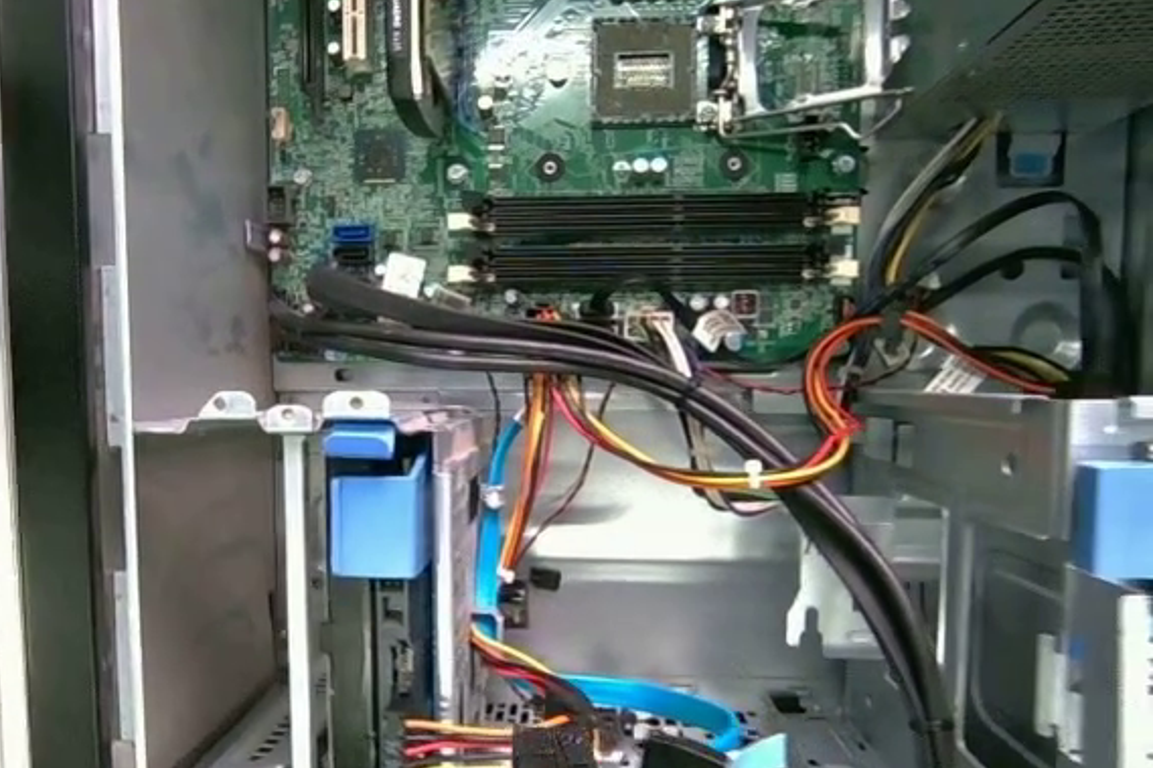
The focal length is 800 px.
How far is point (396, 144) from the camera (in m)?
0.336
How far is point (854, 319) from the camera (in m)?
0.296
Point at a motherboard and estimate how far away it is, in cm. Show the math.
Pixel: (501, 140)
Opposite edges: (273, 150), (860, 155)
Size in pixels = sqrt((860 - 273)^2 + (155 - 150)^2) = 587 px
True size: about 24.3 cm
Distance = focal length * true size / size in pixels = 800 * 24.3 / 587 = 33.1 cm
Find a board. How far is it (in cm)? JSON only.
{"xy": [533, 29], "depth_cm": 32.8}
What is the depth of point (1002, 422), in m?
0.213
